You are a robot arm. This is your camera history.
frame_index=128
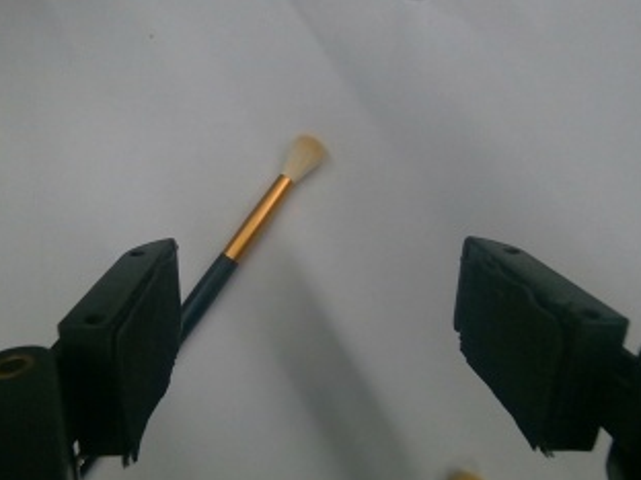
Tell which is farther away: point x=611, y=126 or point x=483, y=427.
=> point x=611, y=126
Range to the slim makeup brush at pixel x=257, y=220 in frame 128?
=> 158 mm
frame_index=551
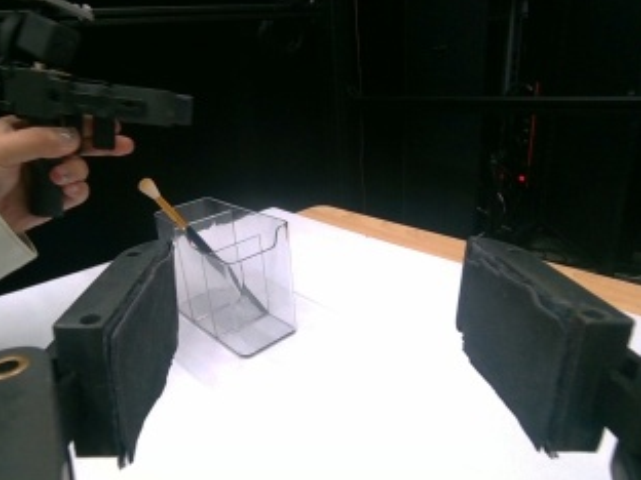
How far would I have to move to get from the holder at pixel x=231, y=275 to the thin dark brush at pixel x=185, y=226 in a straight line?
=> 70 mm
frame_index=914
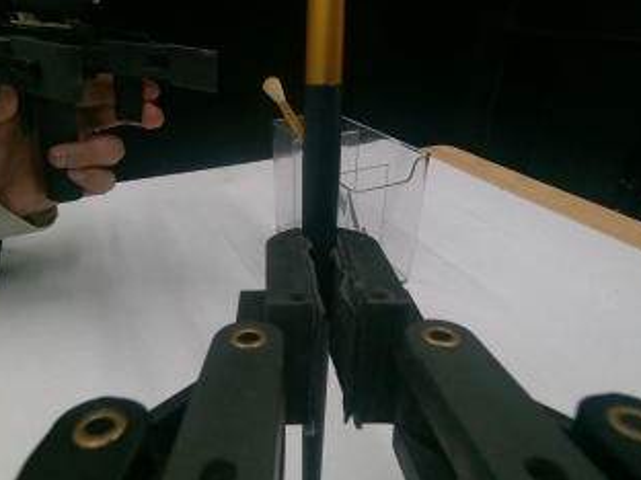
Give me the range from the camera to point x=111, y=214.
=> 432 mm
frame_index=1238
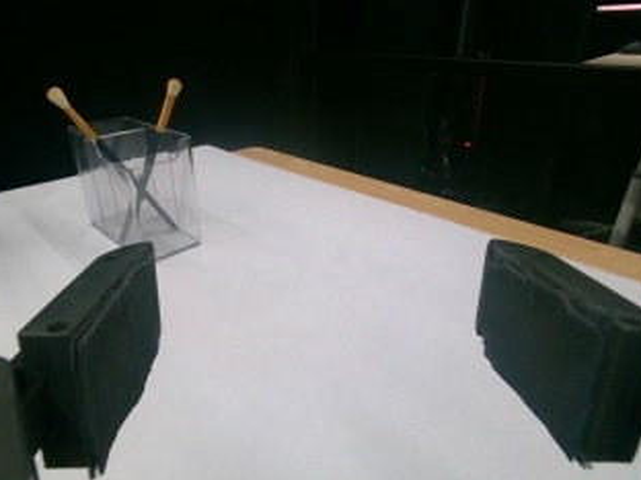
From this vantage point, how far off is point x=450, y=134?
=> 2033 mm
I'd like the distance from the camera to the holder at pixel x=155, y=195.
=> 362 mm
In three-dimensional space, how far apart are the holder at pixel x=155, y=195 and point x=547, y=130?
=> 1546 mm
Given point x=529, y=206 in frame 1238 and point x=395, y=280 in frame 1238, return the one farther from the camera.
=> point x=529, y=206 in frame 1238
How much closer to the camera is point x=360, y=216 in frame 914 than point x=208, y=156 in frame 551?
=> 1044 mm
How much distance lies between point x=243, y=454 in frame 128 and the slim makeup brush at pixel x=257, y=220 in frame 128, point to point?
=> 80 mm
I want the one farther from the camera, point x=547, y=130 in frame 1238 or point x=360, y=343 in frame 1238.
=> point x=547, y=130 in frame 1238
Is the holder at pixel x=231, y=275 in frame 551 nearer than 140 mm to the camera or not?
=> nope
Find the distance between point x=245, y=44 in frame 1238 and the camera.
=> 1472 mm
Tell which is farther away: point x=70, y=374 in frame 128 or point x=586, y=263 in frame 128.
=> point x=586, y=263 in frame 128
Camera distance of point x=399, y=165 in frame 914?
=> 324 mm
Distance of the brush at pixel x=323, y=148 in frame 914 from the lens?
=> 79 mm
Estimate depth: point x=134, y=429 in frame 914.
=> 50 mm
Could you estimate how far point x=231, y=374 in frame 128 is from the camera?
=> 153 mm
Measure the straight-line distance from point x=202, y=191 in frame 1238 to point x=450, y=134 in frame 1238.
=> 1710 mm
